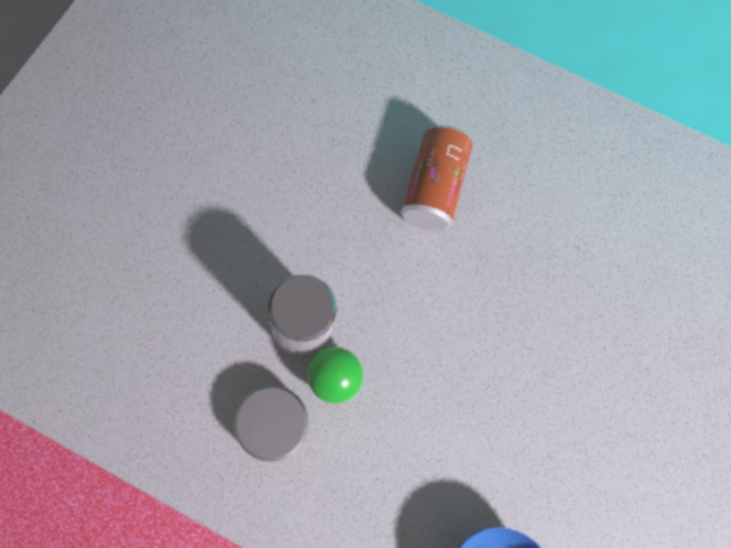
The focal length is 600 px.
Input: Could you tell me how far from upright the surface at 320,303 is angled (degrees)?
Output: 90
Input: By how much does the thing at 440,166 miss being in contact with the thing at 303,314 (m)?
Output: 0.151
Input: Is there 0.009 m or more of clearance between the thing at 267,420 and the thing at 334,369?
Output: yes
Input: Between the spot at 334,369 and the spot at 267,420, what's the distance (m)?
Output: 0.097
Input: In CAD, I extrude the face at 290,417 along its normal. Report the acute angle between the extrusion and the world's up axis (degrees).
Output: 0
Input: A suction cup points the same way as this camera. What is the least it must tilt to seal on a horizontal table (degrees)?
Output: 17
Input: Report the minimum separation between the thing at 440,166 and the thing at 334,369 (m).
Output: 0.188
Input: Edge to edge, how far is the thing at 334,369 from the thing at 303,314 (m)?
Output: 0.006
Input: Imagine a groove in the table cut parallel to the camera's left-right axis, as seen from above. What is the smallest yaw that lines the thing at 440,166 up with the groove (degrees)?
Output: 74
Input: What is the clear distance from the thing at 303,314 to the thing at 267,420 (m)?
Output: 0.043
